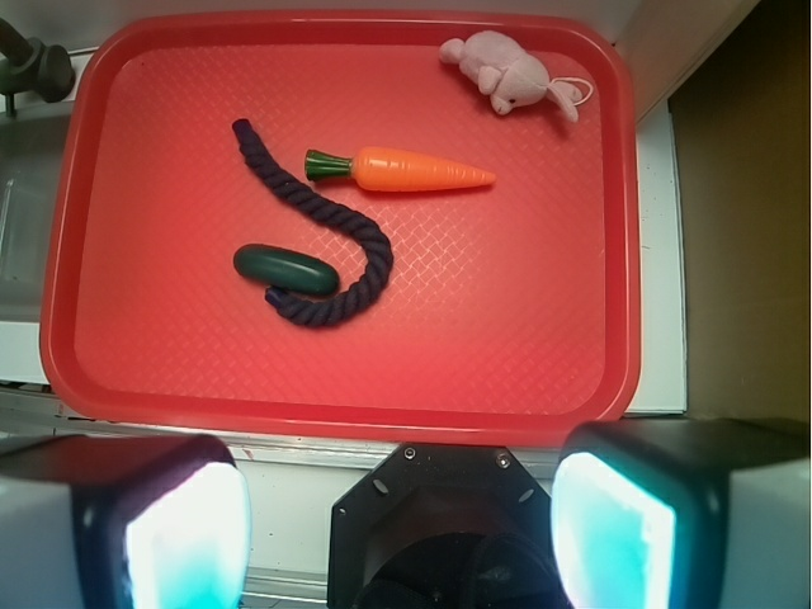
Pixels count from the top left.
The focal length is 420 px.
**Give the depth of the red tray relative to the camera.**
The red tray sits about 282mm away.

**teleop here, will the plastic pickle fit between the pads at 11mm open?**
no

**Need the plastic pickle's length.**
I make the plastic pickle about 75mm.

**What's the camera depth reading for the plastic pickle?**
Roughly 275mm.

